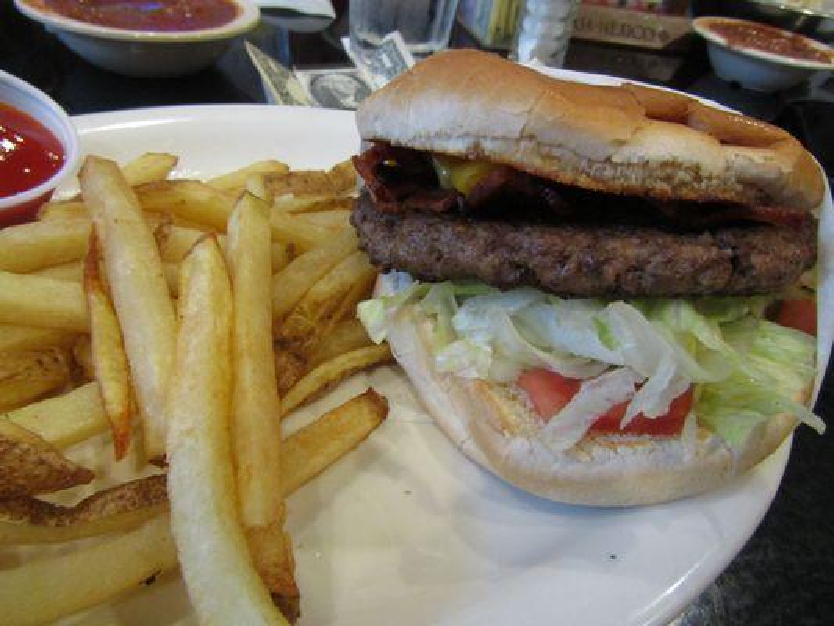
The longest side of the toasted bun at pixel (589, 132) is approximately 11.7 cm.
The distance from the camera to the bottom bun at pixel (584, 464) is 28.5 cm.
In real life, the beef patty at pixel (587, 255) is about 11.8 cm long.
